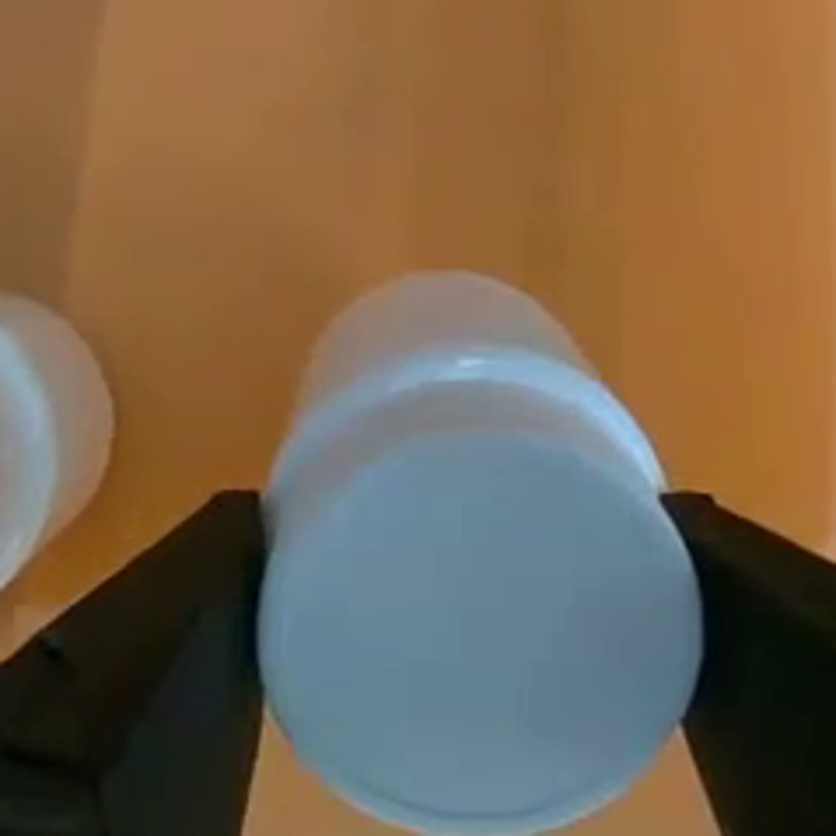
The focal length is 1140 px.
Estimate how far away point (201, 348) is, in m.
0.17
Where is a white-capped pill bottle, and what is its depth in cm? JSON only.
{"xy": [473, 599], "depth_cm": 8.5}
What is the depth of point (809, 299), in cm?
18.1
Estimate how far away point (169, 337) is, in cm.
17.2
